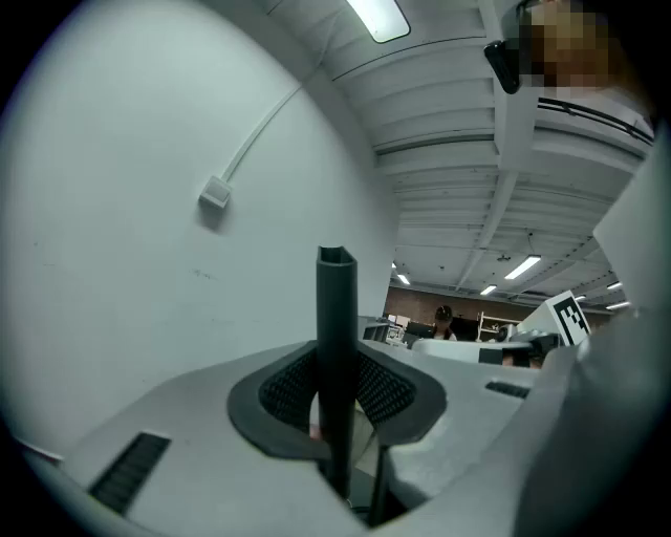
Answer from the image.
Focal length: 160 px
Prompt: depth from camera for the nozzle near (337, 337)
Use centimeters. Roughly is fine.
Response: 8 cm

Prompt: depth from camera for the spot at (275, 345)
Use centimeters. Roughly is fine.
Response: 71 cm

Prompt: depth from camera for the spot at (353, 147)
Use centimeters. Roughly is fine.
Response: 117 cm

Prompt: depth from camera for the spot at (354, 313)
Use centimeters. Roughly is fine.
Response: 8 cm

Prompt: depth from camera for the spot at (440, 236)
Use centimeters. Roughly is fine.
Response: 274 cm

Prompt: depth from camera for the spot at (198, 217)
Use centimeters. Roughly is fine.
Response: 42 cm

